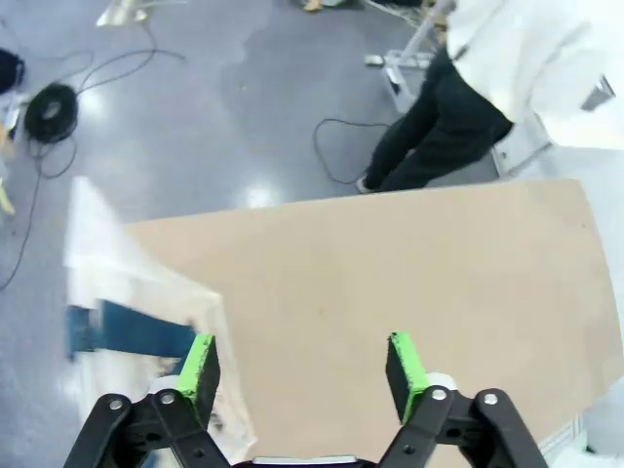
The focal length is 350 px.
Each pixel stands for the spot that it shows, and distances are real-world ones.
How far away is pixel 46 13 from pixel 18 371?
105.09 inches

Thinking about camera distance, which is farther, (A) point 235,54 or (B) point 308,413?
(A) point 235,54

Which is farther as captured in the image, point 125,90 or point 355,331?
point 125,90

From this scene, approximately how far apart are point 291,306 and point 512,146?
1.830m

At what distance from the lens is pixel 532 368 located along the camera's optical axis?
1.883ft

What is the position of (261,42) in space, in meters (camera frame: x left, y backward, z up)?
(0.269, -1.970, 1.250)

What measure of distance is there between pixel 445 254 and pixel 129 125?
1.700 meters

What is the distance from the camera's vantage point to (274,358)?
0.522m

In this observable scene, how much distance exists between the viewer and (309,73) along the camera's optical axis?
1.924 metres

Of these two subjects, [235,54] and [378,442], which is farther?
[235,54]

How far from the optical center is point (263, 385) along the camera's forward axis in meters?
0.507

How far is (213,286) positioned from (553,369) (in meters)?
0.698

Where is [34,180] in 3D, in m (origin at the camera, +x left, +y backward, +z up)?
(1.444, -1.483, 0.325)

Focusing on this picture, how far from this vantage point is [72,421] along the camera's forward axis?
118.7 cm

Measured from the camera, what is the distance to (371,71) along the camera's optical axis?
2.017m

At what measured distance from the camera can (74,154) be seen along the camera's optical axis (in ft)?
5.107

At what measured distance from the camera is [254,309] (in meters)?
0.542
